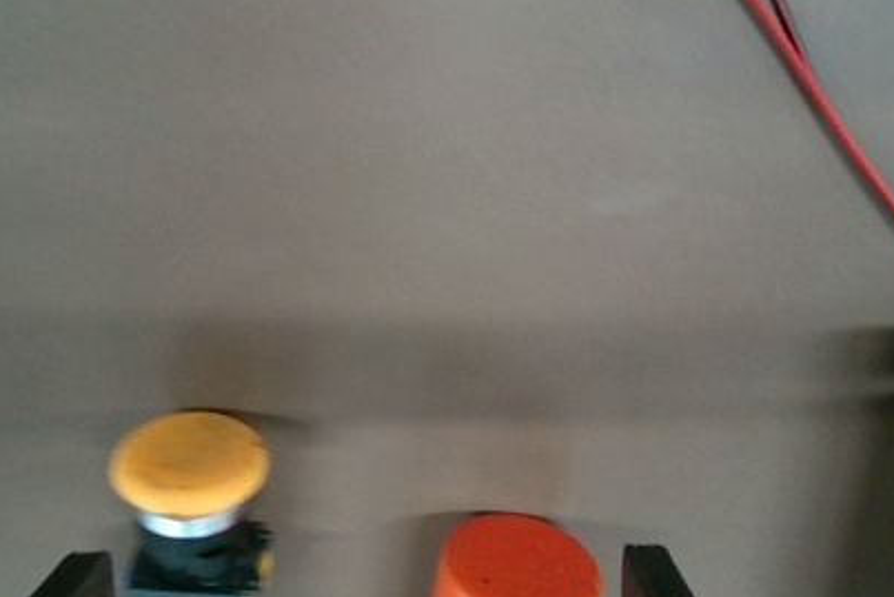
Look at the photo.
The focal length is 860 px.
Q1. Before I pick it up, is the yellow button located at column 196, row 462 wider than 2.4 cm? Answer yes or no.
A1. yes

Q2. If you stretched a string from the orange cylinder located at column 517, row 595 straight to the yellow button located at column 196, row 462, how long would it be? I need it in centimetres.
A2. 9.3 cm

